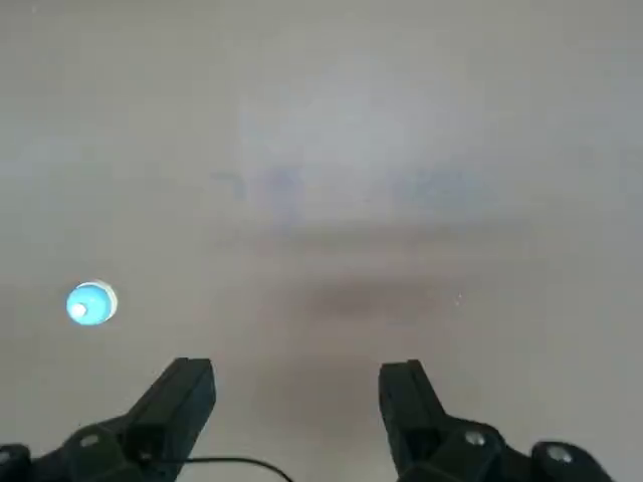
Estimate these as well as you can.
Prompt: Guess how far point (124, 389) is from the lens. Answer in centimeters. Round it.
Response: I'd say 60 cm.

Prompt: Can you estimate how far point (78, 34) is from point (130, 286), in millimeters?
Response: It's about 348 mm.

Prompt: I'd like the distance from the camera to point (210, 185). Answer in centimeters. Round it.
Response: Its depth is about 54 cm.

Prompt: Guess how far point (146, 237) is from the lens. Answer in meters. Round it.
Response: The depth is 0.55 m.

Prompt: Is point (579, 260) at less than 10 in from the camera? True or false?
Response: false

